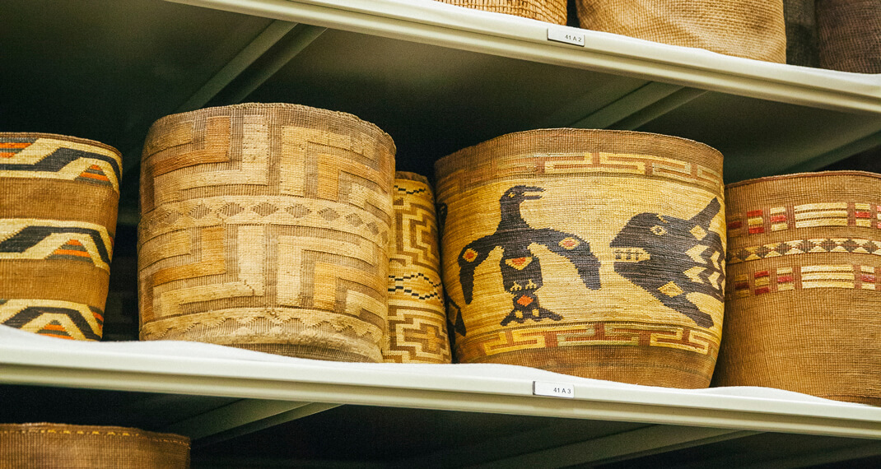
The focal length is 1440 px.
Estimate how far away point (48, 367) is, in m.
1.053
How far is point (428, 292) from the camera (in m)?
1.301
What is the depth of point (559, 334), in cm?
123.7
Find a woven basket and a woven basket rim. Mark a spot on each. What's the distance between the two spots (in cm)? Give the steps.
Woven basket: pixel (587, 253), depth ≈ 124.1 cm
Woven basket rim: pixel (573, 129), depth ≈ 125.3 cm
Gap in the image plane ≈ 10.8 cm
Depth gap = 125.3 − 124.1 = 1.2 cm
Total distance = √(gap in the image plane² + depth gap²) = √(10.8² + 1.2²) = 10.9 cm
